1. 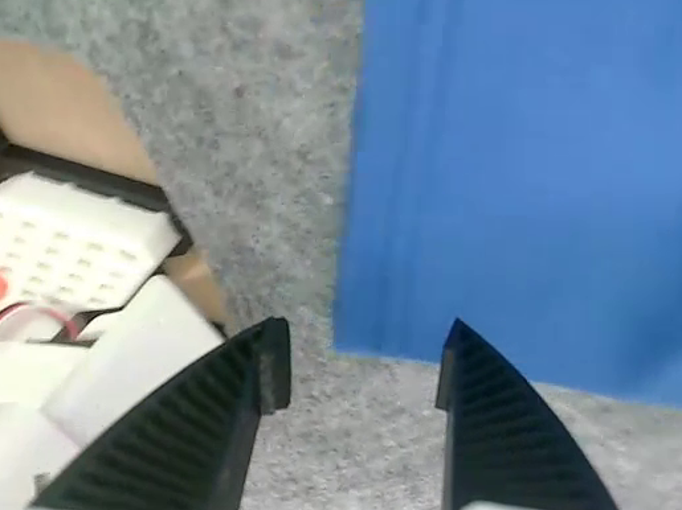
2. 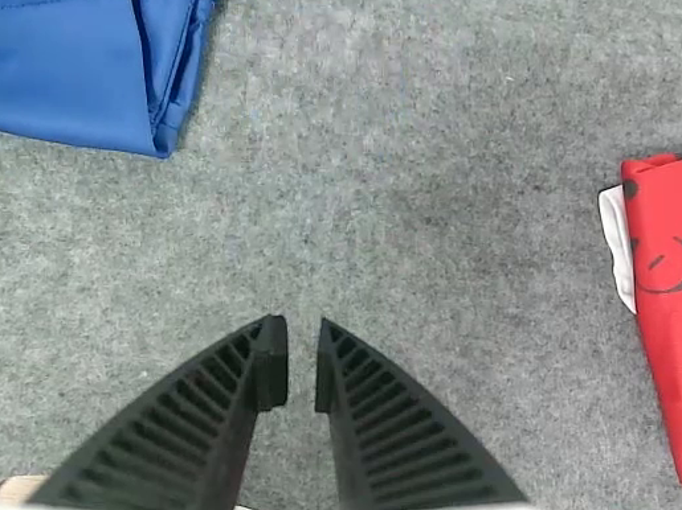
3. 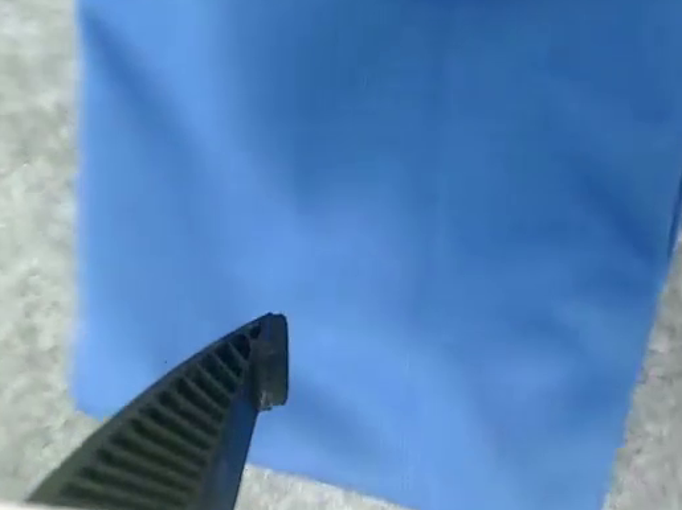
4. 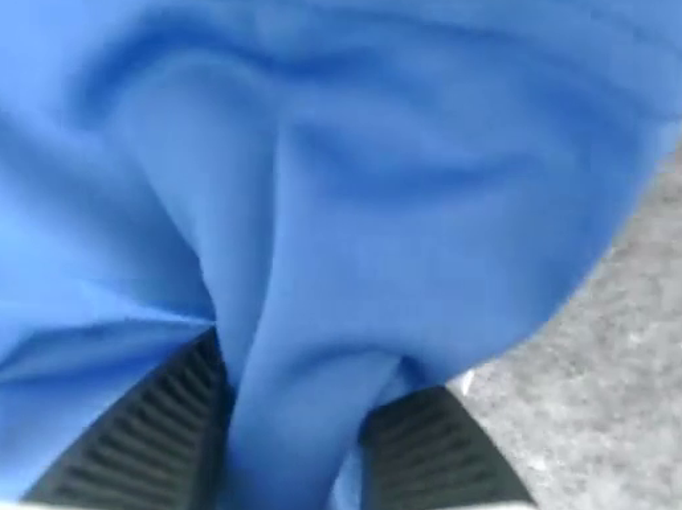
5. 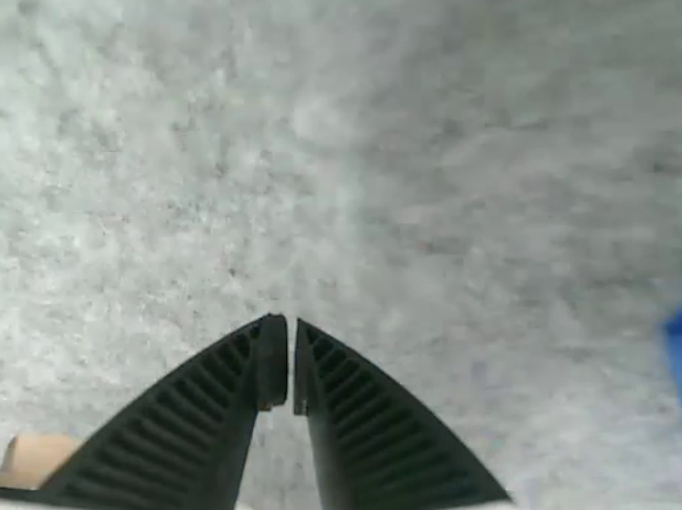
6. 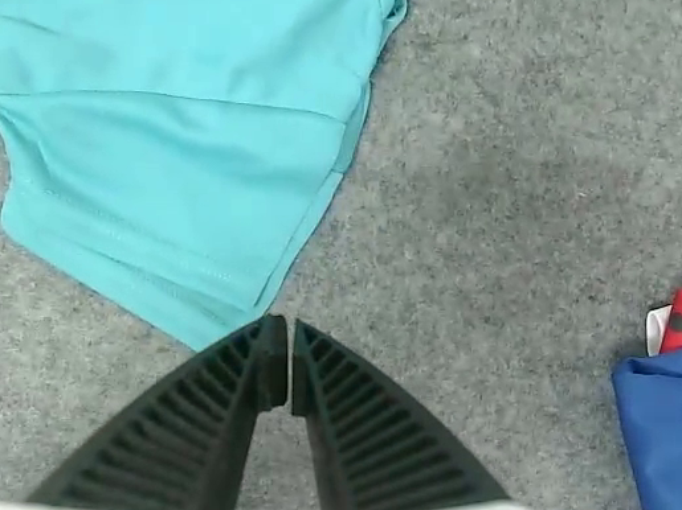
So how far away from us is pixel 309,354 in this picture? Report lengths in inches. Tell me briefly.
Estimated at 4.9 in.

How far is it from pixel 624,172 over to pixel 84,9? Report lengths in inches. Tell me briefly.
About 9.9 in.

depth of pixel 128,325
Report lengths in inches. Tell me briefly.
About 10.2 in from the camera.

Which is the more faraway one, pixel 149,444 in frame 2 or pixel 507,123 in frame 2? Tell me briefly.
Pixel 507,123 in frame 2, I'd say.

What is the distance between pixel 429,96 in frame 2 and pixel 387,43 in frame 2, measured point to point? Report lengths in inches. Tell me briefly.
1.2 in or so.

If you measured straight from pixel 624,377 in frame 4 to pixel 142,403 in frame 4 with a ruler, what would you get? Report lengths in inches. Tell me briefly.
Around 3.8 in, point to point.

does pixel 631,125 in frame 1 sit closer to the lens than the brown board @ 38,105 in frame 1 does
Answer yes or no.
Yes.

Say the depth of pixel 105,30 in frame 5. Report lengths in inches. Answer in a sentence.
That's 5.1 in.

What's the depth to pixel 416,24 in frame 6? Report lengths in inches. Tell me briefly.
Depth: 10.5 in.

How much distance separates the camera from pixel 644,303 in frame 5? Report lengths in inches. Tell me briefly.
Roughly 6.5 in from the viewpoint.

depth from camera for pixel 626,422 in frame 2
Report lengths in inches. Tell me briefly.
Close to 11.2 in.

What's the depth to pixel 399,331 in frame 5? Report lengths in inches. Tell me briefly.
Roughly 7.1 in.

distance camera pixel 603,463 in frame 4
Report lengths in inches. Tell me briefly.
About 5.4 in.

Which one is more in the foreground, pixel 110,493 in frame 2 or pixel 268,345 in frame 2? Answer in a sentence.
The nearer one is pixel 110,493 in frame 2.

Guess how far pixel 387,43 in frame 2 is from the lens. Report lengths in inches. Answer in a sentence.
I'd say 10.5 in.

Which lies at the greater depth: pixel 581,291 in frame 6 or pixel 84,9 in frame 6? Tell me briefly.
Pixel 581,291 in frame 6.

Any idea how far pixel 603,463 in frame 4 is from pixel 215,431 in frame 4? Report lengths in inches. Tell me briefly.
Close to 3.5 in.

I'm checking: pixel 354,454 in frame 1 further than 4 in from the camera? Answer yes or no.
Yes.

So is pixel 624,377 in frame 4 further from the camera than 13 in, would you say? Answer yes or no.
No.

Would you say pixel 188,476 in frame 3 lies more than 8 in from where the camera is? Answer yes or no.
No.

